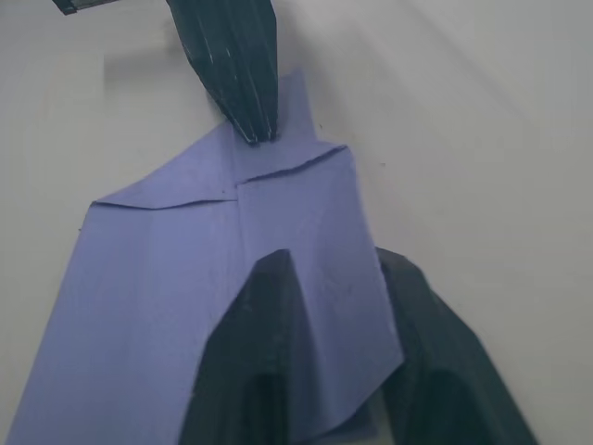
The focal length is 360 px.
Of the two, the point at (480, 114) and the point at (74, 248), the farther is the point at (480, 114).
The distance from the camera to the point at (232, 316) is 2.7 in.
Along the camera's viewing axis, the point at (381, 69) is 6.3 in out.
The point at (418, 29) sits 7.0 in from the camera.
